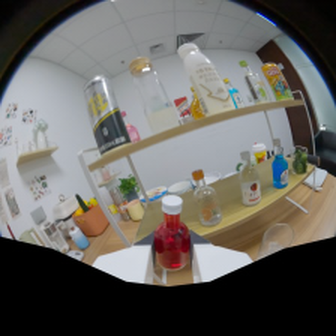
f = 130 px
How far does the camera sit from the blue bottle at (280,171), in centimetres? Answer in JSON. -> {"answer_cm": 18.2}
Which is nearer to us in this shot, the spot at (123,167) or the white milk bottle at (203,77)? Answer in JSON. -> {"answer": "white milk bottle at (203,77)"}
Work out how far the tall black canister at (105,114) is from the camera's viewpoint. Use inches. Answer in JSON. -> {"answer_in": 6.6}
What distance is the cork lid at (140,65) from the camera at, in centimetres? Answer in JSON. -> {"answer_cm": 15.8}
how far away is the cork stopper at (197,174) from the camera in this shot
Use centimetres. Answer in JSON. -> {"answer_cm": 19.4}
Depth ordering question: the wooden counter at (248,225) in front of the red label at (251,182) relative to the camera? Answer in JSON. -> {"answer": false}
